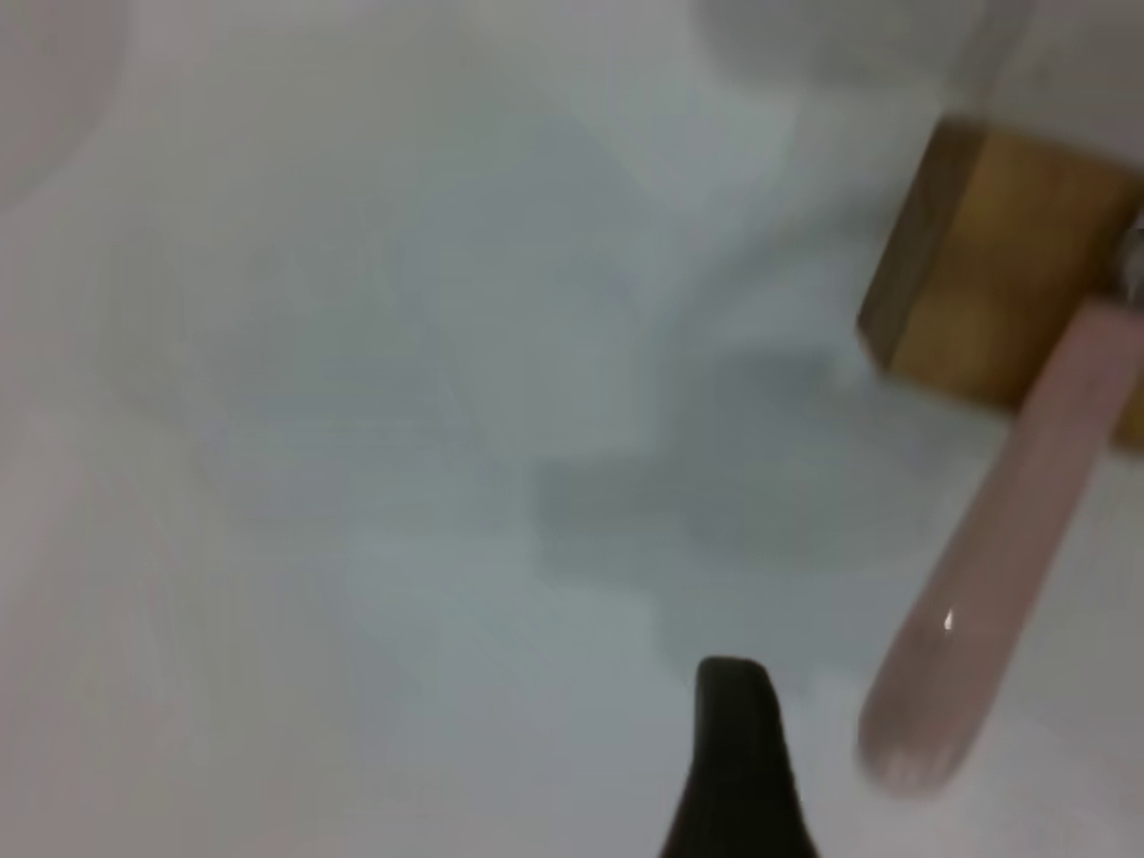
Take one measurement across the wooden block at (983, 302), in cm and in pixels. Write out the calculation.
Physical span ≈ 3.1 cm
Opposite edges: (949, 392), (1046, 142)
Apparent span = sqrt((1046 - 949)^2 + (392 - 142)^2) = 268 px
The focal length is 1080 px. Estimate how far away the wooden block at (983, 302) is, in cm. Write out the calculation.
Depth = focal length * physical span / apparent span = 1080 * 3.1 / 268 = 12.5 cm
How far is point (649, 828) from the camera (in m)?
0.204
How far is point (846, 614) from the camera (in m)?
0.187
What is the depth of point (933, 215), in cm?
14.1
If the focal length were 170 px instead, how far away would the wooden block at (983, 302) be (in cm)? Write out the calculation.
Depth = focal length * physical span / apparent span = 170 * 3.1 / 268 = 2.0 cm
